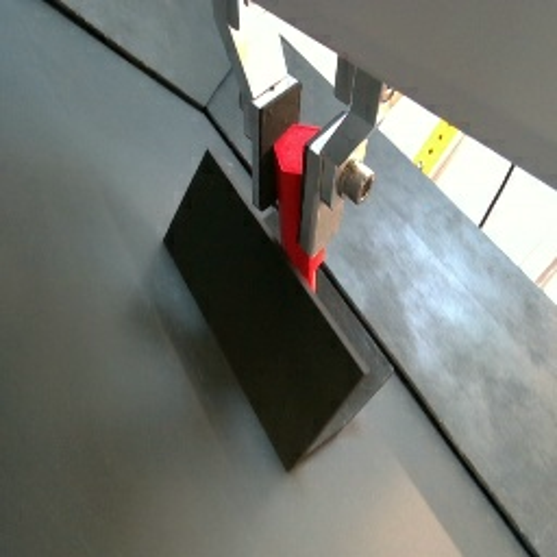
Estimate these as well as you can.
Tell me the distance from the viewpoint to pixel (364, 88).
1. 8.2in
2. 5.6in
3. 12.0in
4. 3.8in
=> 4.
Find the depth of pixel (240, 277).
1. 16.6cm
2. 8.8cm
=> 1.
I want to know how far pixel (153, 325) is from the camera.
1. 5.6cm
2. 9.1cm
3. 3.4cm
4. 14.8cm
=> 4.
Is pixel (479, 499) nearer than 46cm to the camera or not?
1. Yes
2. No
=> 1.
